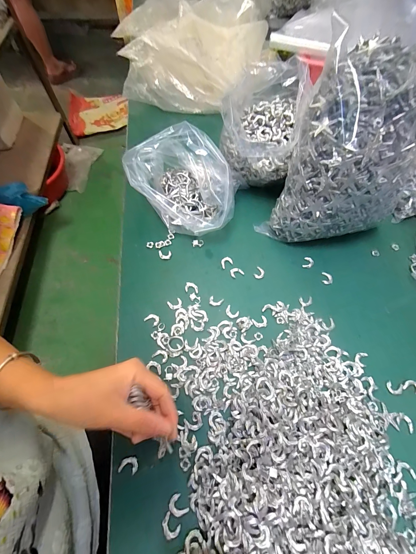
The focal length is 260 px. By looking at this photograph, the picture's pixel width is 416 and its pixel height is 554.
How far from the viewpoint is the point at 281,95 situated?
39.6cm

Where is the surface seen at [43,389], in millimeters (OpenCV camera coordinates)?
(-148, 102, 227)

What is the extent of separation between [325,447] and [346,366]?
0.099 m

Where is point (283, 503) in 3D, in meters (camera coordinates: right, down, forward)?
(0.068, 0.205, 0.227)

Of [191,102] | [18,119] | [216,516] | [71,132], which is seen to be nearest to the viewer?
[216,516]

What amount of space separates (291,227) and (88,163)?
1467 millimetres

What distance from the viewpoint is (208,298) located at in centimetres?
35.3

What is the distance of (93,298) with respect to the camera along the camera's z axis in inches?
42.48

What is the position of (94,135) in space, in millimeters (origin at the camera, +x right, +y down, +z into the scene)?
(-688, -855, 1560)

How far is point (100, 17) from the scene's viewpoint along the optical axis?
74.43 inches

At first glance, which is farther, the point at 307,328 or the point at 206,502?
the point at 307,328

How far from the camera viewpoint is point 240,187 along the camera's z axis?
43.4 centimetres

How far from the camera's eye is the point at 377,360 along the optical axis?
319mm

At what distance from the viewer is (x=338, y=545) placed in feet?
0.709

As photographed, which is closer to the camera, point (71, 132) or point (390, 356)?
point (390, 356)

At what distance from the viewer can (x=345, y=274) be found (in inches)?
14.84

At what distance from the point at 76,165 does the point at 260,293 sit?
58.62 inches

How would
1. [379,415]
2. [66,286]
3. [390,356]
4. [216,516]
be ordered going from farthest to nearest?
[66,286], [390,356], [379,415], [216,516]

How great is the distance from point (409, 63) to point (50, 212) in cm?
146.6

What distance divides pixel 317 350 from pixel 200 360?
14.8 cm

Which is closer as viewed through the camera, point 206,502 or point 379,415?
point 206,502

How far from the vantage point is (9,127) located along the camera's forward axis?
1243 millimetres

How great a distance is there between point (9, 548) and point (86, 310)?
0.979 m
